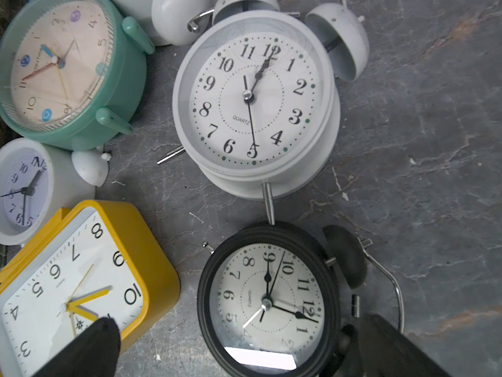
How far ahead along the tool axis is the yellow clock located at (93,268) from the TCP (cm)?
about 8.8 cm
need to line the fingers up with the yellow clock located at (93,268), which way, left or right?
left
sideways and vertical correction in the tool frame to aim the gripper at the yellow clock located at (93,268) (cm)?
left: 11.4 cm; down: 5.8 cm
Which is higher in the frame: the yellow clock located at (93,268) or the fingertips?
the yellow clock located at (93,268)
